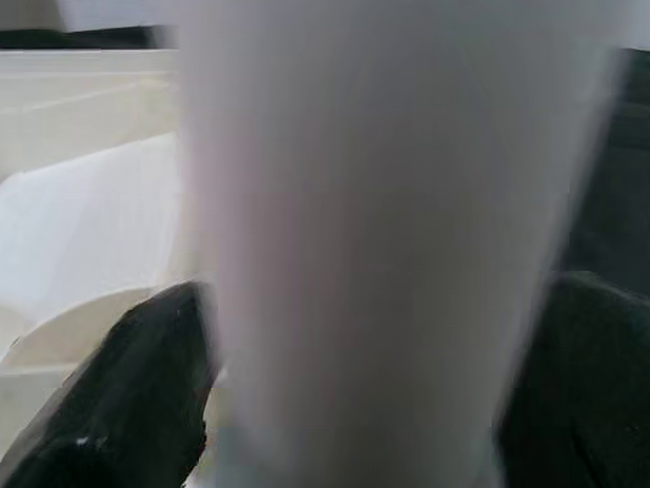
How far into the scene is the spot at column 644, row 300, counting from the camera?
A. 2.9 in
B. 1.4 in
A

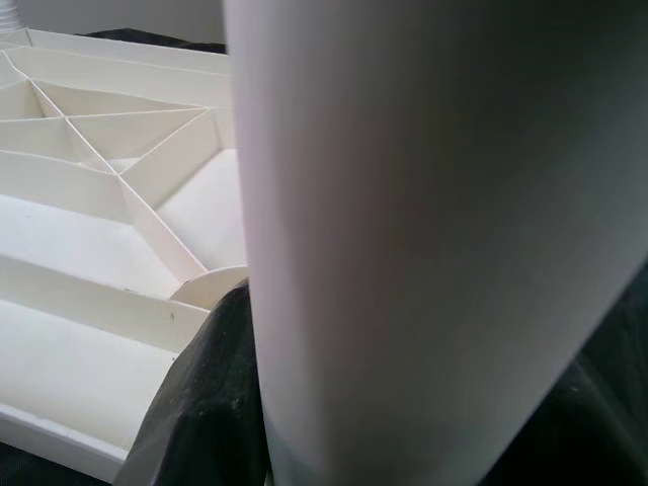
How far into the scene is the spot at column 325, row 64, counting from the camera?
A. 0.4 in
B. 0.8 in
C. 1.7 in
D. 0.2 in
C

